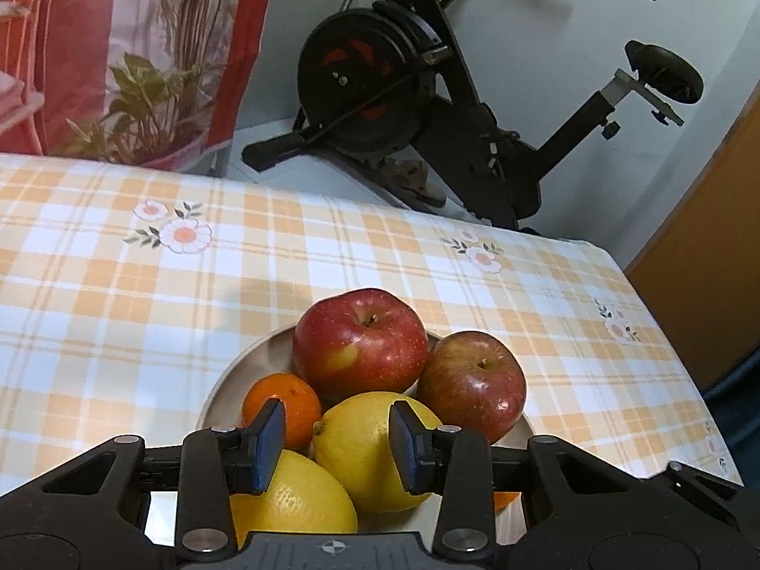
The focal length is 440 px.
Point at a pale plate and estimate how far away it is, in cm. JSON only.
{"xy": [270, 354], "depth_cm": 23.2}
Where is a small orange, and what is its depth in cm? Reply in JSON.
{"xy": [302, 405], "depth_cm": 20.2}
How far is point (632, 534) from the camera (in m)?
0.05
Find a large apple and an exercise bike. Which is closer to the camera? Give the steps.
Large apple: pixel (358, 341), depth ≈ 20.9 cm
Exercise bike: pixel (368, 67), depth ≈ 112.7 cm
Compare the depths: 20.9 < 112.7
Answer: large apple
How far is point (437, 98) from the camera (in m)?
1.10
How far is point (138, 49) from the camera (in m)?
0.56
